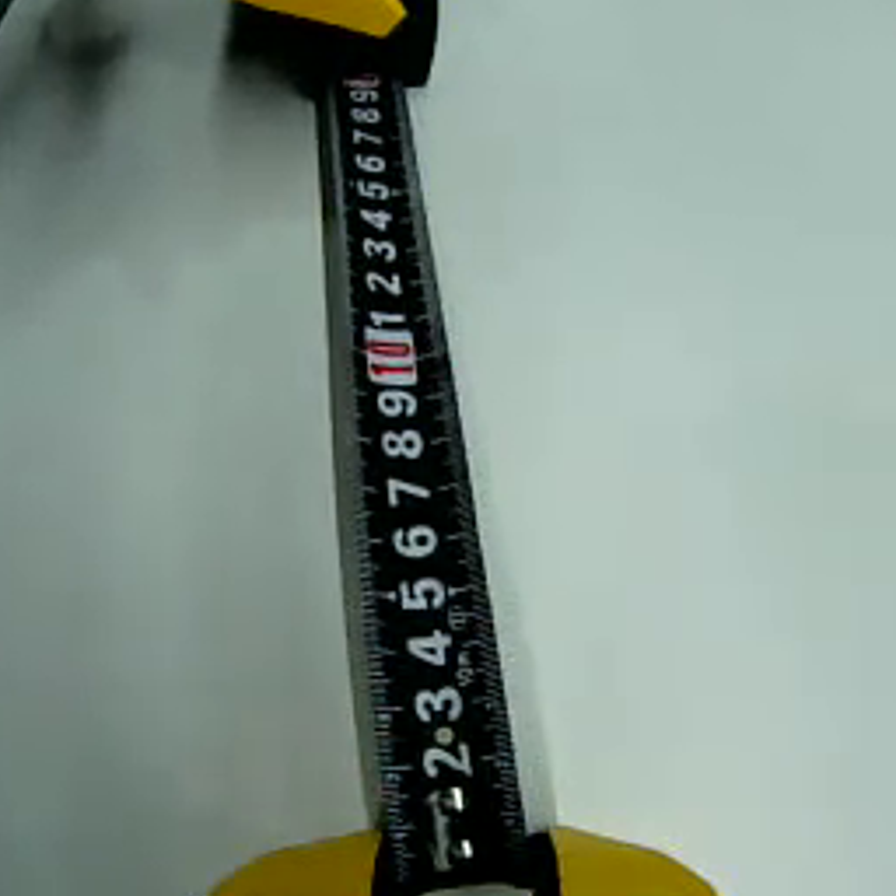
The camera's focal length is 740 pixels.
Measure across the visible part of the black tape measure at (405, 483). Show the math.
True size ≈ 2.3 cm
Edge pixels: (343, 493), (467, 474)
Size in the image = √((467 - 343)² + (493 - 474)²) = 125 px
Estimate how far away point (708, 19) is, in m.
0.209
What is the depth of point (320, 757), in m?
0.131
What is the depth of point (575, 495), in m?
0.150
